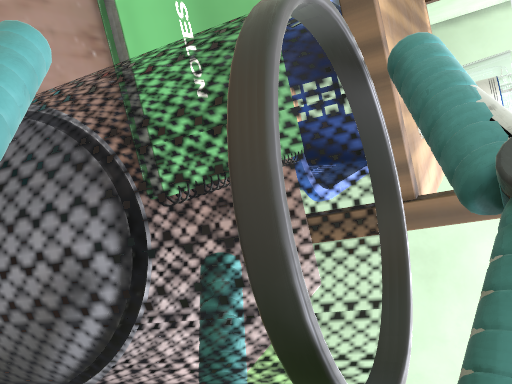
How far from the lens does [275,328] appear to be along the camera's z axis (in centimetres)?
6.4

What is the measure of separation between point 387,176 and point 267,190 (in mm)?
79

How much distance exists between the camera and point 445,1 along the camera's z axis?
1601 millimetres

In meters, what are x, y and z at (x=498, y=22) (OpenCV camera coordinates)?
(0.938, -0.656, 1.884)

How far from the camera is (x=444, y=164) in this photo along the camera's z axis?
3.53 inches

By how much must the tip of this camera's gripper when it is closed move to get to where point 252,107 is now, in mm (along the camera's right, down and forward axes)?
(8, 0, -65)

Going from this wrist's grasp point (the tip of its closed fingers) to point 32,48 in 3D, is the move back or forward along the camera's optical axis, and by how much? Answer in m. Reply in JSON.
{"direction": "back", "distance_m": 0.028}

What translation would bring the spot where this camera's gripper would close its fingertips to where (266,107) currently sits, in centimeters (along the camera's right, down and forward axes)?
(1.0, 0.1, -6.6)

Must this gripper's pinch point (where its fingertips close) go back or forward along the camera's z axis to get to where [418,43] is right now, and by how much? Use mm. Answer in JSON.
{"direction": "back", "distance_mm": 20}

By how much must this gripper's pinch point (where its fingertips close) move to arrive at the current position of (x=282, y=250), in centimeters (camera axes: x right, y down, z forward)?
(1.2, 1.9, -6.9)

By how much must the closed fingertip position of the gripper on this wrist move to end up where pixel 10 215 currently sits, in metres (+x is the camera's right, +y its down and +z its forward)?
(-0.058, 0.018, 0.004)

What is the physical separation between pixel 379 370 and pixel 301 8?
76 mm

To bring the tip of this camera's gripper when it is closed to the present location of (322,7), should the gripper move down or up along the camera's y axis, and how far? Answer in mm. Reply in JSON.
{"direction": "up", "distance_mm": 25}

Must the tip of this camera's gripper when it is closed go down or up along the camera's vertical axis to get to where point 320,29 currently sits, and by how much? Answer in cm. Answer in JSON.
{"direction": "up", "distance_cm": 2.4}

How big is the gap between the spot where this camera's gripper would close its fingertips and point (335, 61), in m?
0.036

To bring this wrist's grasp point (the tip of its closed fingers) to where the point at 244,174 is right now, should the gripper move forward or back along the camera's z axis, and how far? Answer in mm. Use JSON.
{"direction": "back", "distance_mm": 67}

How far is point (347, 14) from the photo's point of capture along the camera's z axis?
1.871 feet

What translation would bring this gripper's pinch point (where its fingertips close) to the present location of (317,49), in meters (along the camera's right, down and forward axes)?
(0.160, -0.339, 1.069)

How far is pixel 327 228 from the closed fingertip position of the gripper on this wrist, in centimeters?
50.6

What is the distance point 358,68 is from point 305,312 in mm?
75
